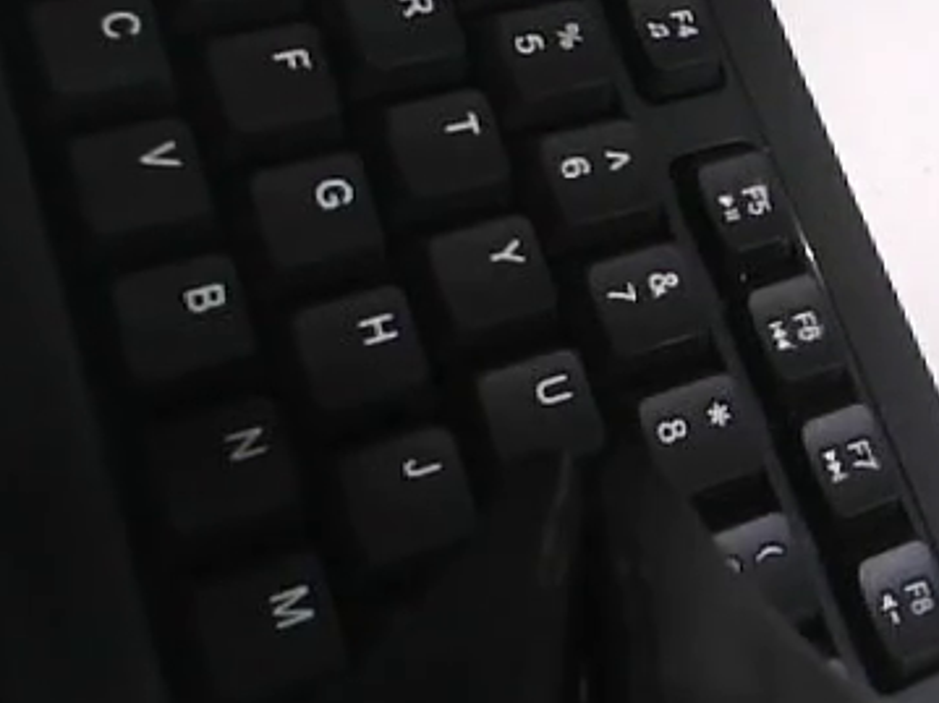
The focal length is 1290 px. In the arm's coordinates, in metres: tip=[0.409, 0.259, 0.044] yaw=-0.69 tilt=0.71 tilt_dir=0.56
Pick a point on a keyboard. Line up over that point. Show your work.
Keyboard: pixel (278, 126)
Spot straight below the gripper: (494, 619)
Gap right in the image ≈ -0.030 m
Gap up in the image ≈ 0.060 m
Image right, in the arm's axes = (cos(yaw), sin(yaw)) = (cos(-0.69), sin(-0.69)) = (0.771, -0.637)
Image up, in the arm's axes = (-sin(yaw), cos(yaw)) = (0.637, 0.771)
Move = gap right * image right + gap up * image up = -0.030 * (0.771, -0.637) + 0.060 * (0.637, 0.771) = (0.015, 0.065) m
Target = tip + move = (0.409, 0.259) + (0.015, 0.065) = (0.424, 0.324) m
Length of the move = sqrt(0.015^2 + 0.065^2) = 0.067 m
Lined up to begin with (within 0.02 m)? 0.067 >= 0.02, so no
